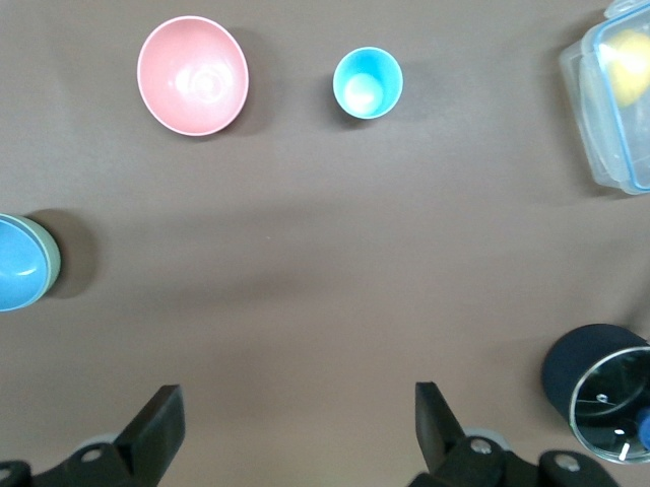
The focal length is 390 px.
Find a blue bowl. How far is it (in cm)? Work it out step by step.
Pixel: (19, 262)
Edge pixels: (30, 219), (30, 304)
Span in the image = 304 − 219 = 85 px
Real span ≈ 11.6 cm
Depth = focal length × real span ÷ span in the image = 390 × 11.6 ÷ 85 = 53.2 cm
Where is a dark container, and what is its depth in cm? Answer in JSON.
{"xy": [593, 390], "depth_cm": 55.8}
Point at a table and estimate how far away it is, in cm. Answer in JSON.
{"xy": [296, 396], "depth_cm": 61.4}
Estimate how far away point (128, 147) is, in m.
0.540
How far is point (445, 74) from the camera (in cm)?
50.9
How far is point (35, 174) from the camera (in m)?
0.551
